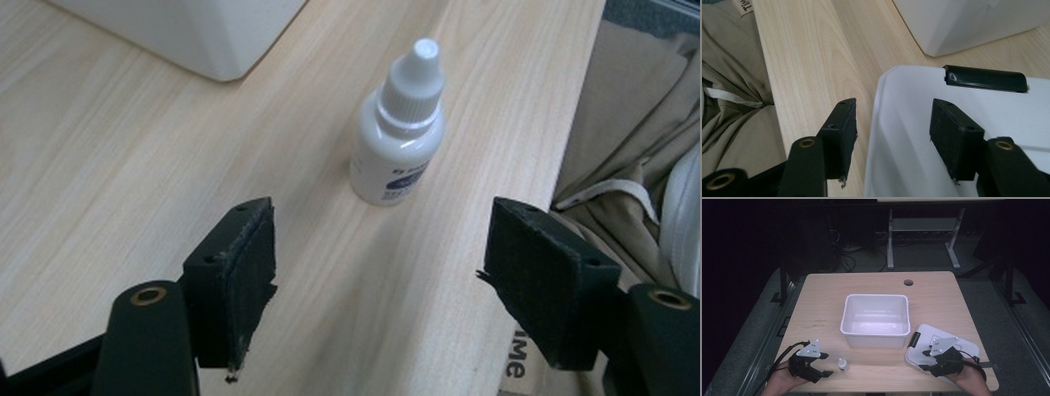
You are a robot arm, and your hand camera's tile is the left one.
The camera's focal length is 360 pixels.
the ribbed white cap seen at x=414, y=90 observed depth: 96 millimeters
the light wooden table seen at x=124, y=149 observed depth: 165 millimeters
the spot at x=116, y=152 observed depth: 164 millimeters
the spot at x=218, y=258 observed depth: 69 millimeters
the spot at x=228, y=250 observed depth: 72 millimeters
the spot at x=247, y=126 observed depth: 172 millimeters
